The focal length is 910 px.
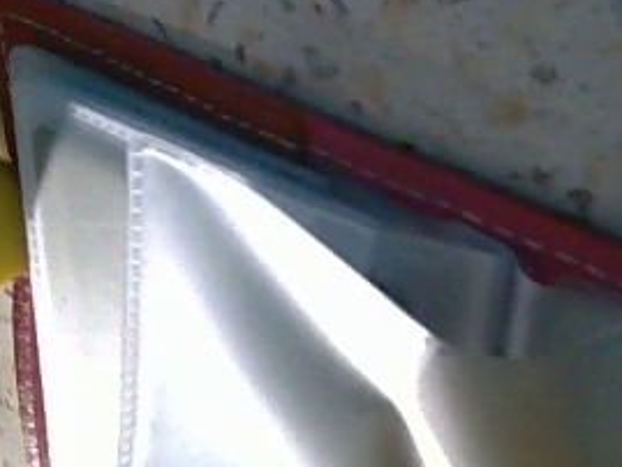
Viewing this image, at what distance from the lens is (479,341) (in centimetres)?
7.8

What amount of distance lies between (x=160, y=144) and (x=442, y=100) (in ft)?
0.112

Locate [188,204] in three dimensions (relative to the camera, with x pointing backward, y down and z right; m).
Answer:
(-0.099, -0.003, -0.013)

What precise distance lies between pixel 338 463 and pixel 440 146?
0.121 feet

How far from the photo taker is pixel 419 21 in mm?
78

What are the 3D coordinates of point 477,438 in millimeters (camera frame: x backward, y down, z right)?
(-82, 19, 15)

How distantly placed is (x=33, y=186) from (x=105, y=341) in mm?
23

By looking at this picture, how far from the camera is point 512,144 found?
76 mm

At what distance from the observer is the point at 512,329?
0.077 metres

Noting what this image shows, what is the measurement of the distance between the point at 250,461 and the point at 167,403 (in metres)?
0.015

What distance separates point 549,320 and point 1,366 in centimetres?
12.6

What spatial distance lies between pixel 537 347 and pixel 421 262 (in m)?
0.012

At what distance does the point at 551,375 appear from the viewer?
7.6cm

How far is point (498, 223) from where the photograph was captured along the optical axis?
0.254 ft

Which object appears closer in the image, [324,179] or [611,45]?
[611,45]

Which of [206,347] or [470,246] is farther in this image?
[206,347]

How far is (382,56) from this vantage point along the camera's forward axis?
0.082 m

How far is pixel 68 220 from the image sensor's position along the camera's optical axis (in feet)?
0.389

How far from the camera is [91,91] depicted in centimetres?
10.8

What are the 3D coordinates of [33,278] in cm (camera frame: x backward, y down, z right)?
(-13.2, 0.7, -4.0)
